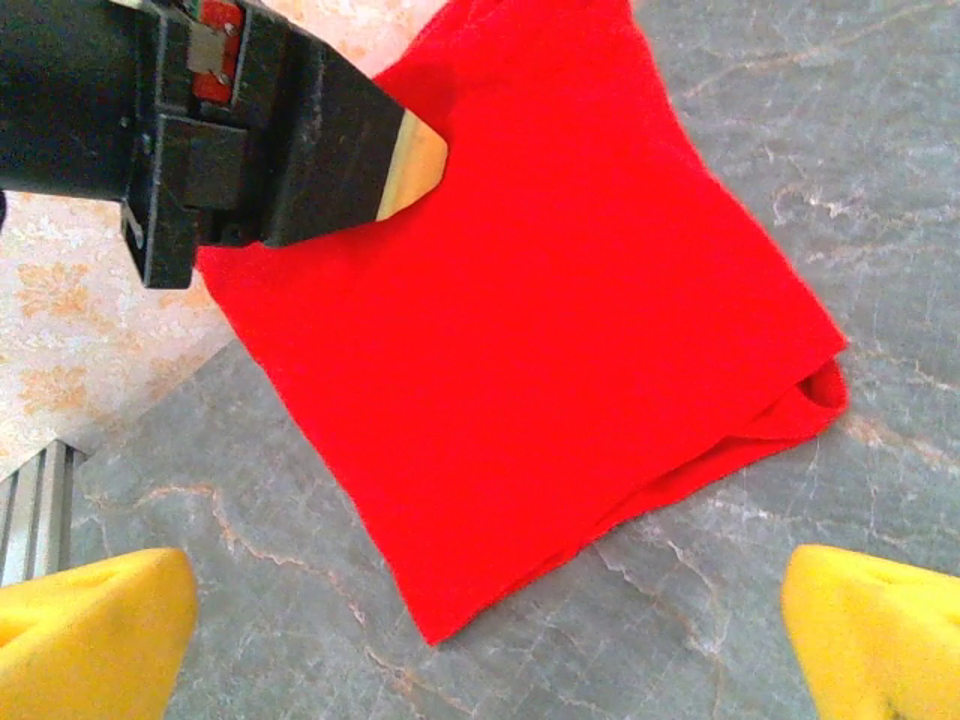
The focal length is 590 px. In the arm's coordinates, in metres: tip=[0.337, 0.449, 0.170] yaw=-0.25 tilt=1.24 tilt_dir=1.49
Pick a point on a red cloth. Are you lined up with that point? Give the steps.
Red cloth: pixel (521, 363)
Spot straight below the gripper: below the image
Gap right in the image ≈ -0.020 m
Gap up in the image ≈ 0.111 m
Image right, in the arm's axes = (cos(yaw), sin(yaw)) = (cos(-0.25), sin(-0.25)) = (0.969, -0.247)
Image up, in the arm's axes = (-sin(yaw), cos(yaw)) = (0.247, 0.969)
Move = gap right × image right + gap up × image up = -0.020 × (0.969, -0.247) + 0.111 × (0.247, 0.969) = (0.008, 0.112) m
Target = tip + move = (0.337, 0.449) + (0.008, 0.112) = (0.345, 0.561) m
Length of the move = √(0.008² + 0.112²) = 0.112 m
Lined up (within 0.02 m)? 0.112 ≥ 0.02, so no
